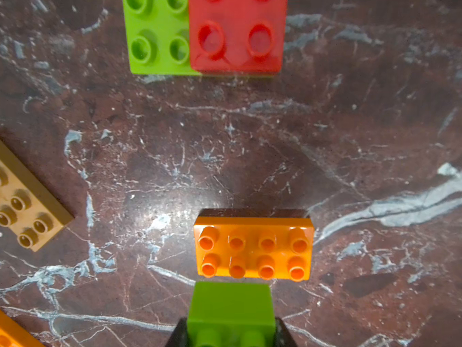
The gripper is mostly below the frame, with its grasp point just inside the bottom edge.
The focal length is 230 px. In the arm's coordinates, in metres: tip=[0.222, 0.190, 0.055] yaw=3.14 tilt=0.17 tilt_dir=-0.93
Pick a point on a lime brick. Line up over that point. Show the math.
Lime brick: pixel (231, 308)
Spot straight below the gripper: (230, 328)
Offset right in the picture ≈ 0.000 m
Offset up in the picture ≈ 0.013 m
Picture right, in the arm's axes = (cos(yaw), sin(yaw)) = (cos(3.14), sin(3.14)) = (-1.000, 0.002)
Picture up, in the arm's axes = (-sin(yaw), cos(yaw)) = (-0.002, -1.000)
Move = offset right * picture right + offset up * picture up = 0.000 * (-1.000, 0.002) + 0.013 * (-0.002, -1.000) = (0.000, -0.013) m
Goal = tip + move = (0.222, 0.190) + (0.000, -0.013) = (0.222, 0.177) m
Length of the move = sqrt(0.000^2 + (-0.013)^2) = 0.013 m
Already lined up (within 0.02 m)? 0.013 < 0.02, so yes
